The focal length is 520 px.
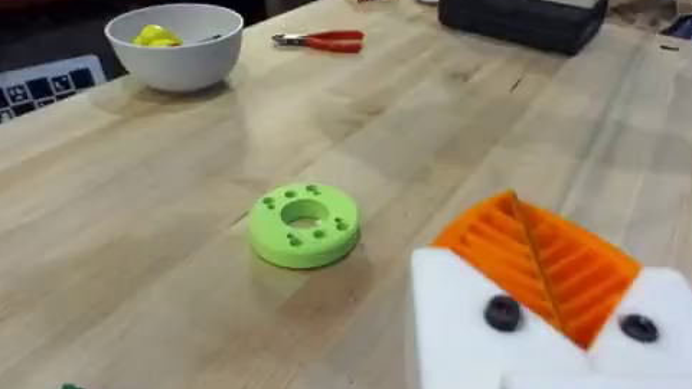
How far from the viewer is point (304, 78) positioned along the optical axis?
2.231 ft

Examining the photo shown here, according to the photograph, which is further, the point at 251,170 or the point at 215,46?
the point at 215,46

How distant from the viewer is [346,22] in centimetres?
86.2

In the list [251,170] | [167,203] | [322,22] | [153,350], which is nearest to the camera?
[153,350]

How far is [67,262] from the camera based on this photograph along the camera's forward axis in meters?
0.413

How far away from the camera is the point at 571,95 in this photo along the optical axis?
25.16 inches

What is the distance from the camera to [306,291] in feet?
1.259

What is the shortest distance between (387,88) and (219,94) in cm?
20.3

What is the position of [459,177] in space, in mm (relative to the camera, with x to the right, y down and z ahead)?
(109, -16, 497)

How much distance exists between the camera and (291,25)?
2.773 feet

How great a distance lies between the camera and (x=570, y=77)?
68.8 centimetres

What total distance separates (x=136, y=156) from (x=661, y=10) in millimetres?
921

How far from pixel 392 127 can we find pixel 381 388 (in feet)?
1.050

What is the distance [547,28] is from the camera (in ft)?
2.431

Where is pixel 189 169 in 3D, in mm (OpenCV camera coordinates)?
(-147, -24, 512)

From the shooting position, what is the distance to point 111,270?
405 millimetres

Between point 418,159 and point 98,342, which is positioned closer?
point 98,342

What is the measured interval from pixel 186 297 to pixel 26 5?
4.139 ft

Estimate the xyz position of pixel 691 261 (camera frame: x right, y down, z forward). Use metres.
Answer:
(0.278, 0.054, 0.403)

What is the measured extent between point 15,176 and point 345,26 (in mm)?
518

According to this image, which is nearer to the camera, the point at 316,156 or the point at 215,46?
the point at 316,156

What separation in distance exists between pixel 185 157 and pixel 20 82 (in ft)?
3.761

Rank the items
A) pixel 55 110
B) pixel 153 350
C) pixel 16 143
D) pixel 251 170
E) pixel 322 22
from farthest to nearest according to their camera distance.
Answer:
pixel 322 22
pixel 55 110
pixel 16 143
pixel 251 170
pixel 153 350
